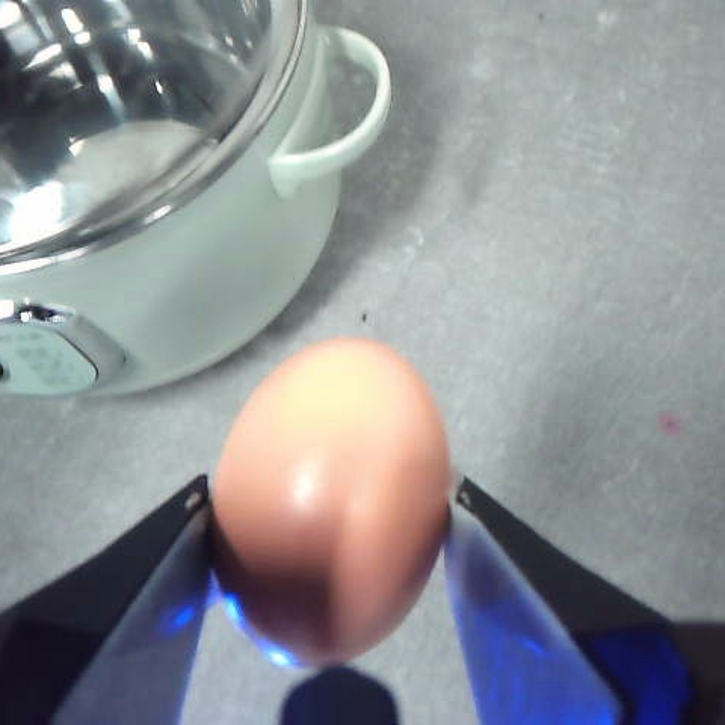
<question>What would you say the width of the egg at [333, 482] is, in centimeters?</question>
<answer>Approximately 4.0cm.</answer>
